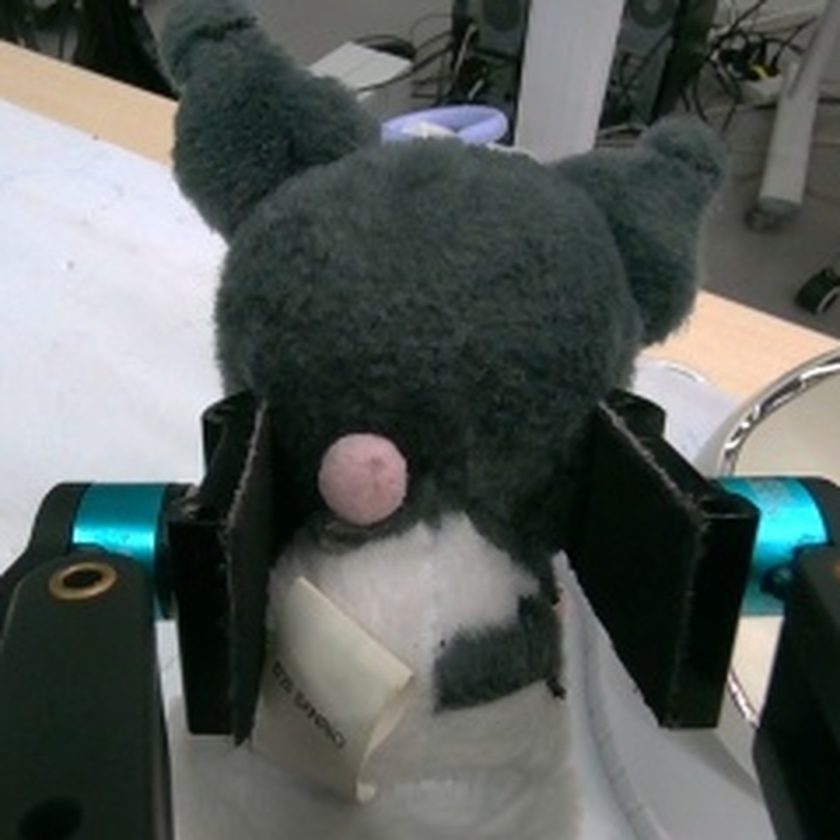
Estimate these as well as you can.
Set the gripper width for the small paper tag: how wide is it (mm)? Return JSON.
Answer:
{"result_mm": 16}
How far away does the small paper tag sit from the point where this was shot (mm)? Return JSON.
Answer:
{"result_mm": 80}
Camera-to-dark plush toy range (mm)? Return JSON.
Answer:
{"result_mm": 85}
